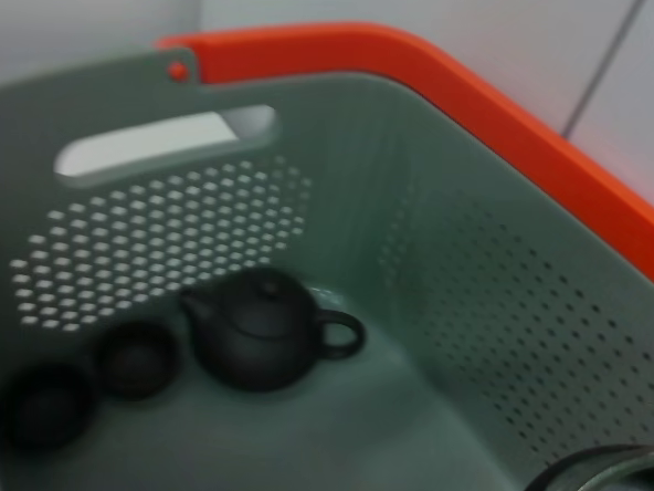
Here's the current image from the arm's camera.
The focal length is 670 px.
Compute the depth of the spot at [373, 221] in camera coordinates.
About 42.4 centimeters.
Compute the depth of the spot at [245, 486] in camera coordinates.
About 35.8 centimeters.
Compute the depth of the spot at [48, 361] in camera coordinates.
About 37.3 centimeters.
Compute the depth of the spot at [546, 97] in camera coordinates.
About 32.7 centimeters.
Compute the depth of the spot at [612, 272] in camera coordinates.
About 30.0 centimeters.
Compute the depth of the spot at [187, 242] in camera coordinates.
About 37.9 centimeters.
